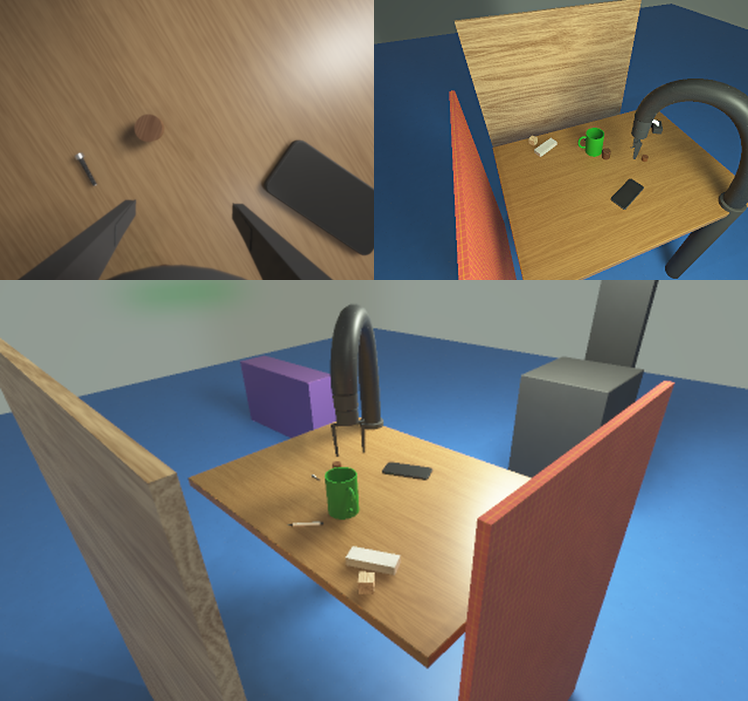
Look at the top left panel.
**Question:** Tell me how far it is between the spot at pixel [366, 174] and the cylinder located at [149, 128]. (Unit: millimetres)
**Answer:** 253 mm or so.

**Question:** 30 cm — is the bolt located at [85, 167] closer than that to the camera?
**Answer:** yes

